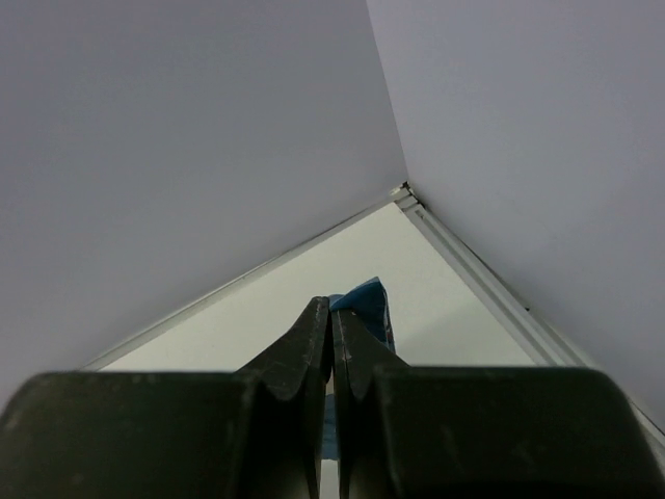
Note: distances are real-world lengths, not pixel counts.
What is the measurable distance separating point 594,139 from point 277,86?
430 millimetres

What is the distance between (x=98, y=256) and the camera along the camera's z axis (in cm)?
67.7

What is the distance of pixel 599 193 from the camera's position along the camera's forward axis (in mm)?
374

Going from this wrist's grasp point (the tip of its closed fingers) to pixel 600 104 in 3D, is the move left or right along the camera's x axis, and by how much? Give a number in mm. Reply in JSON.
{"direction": "right", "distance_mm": 214}

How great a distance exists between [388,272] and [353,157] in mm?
221

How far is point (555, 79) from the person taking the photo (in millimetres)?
347

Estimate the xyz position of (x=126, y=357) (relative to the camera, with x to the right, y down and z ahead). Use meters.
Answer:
(-0.403, 0.216, 0.807)

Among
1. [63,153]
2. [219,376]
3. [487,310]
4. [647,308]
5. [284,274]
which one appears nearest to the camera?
[219,376]

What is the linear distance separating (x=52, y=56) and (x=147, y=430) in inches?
23.49

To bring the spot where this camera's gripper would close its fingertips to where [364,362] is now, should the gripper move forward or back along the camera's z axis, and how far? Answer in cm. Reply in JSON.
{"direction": "back", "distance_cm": 6.4}

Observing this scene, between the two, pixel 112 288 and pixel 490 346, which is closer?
pixel 490 346

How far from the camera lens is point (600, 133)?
336 mm

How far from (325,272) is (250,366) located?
68.6 centimetres

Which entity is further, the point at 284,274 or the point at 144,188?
the point at 284,274

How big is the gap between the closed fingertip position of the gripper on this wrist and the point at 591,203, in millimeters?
354

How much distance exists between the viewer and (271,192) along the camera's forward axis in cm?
73.5

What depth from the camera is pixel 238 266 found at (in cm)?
82.2

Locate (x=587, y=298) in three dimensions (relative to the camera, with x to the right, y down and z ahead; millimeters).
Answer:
(308, 61, 483)

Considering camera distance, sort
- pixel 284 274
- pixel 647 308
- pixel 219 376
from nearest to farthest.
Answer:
1. pixel 219 376
2. pixel 647 308
3. pixel 284 274

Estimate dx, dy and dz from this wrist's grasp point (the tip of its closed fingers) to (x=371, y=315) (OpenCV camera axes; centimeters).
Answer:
(1.3, 0.0, -2.0)

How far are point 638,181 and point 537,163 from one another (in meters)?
0.114

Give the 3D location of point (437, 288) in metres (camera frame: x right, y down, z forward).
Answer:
(0.180, 0.067, 0.676)

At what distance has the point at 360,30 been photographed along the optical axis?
60.4cm

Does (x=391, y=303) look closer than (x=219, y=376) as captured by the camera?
No

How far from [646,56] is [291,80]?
45.3cm

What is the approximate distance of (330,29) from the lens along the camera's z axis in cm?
58.6

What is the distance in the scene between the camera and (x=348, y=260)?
2.530 ft
